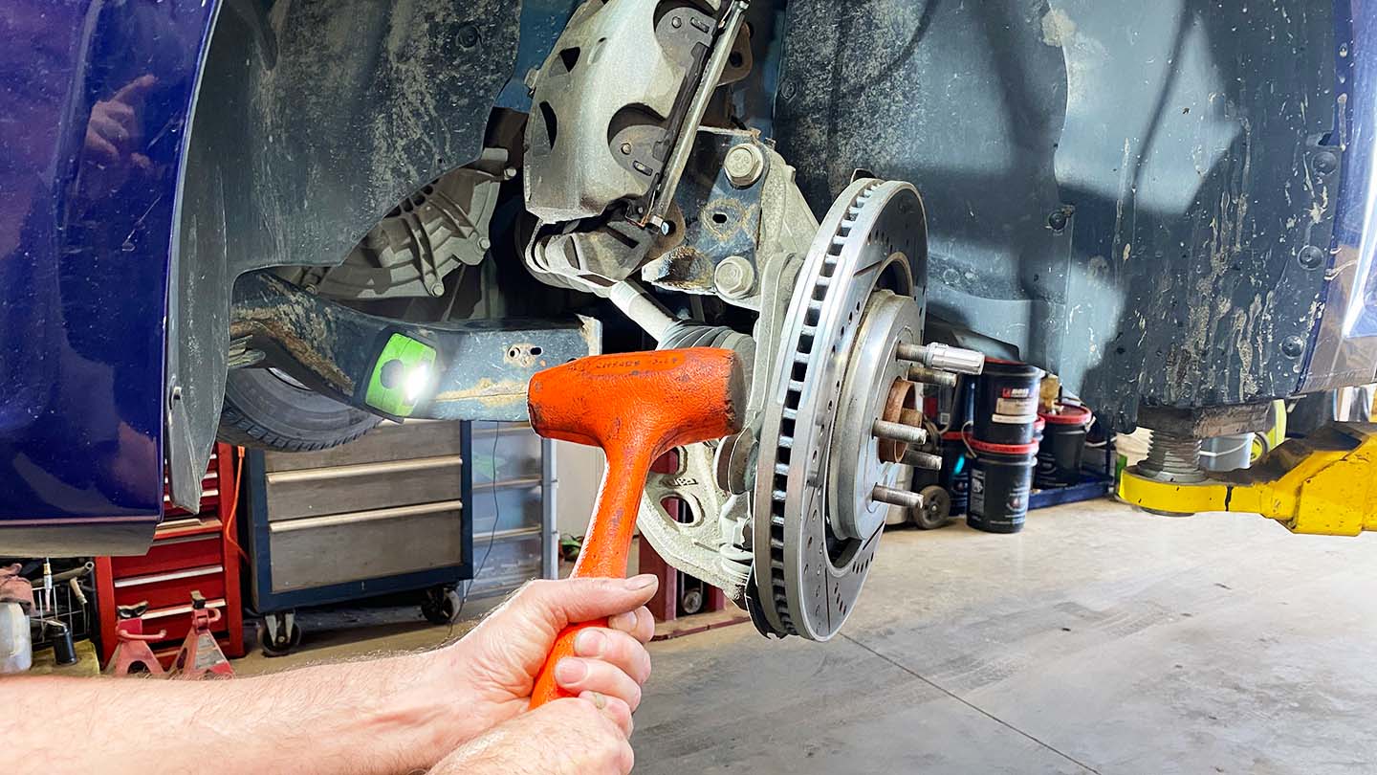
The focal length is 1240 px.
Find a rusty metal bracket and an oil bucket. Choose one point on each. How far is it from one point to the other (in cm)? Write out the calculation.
Rusty metal bracket: pixel (360, 341), depth ≈ 114.6 cm
Oil bucket: pixel (1000, 484), depth ≈ 286.2 cm
Offset in the image plane ≈ 105.8 cm
Depth offset = 286.2 - 114.6 = 171.6 cm
Distance = √(offset in the image plane² + depth offset²) = √(105.8² + 171.6²) = 201.6 cm
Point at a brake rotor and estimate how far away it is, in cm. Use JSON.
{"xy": [839, 407], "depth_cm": 95.7}
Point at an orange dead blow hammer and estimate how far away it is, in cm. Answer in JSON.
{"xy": [628, 441], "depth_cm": 79.5}
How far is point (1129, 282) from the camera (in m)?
1.204
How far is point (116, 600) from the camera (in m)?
1.894
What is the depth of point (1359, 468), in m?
1.377
